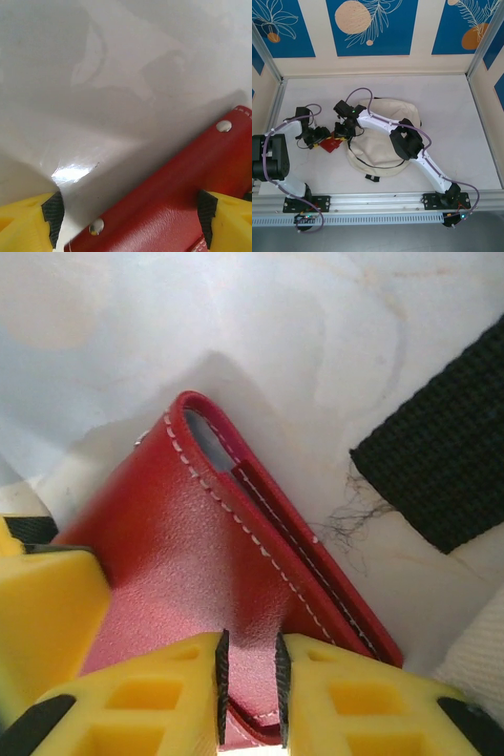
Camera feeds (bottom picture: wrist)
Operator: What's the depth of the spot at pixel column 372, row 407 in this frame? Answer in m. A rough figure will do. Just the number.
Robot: 0.07
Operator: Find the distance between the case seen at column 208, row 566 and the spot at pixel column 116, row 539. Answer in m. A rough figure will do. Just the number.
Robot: 0.03
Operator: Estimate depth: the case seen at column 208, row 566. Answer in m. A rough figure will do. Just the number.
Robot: 0.09
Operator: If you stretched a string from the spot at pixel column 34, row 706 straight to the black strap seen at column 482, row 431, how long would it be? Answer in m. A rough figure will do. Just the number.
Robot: 0.08
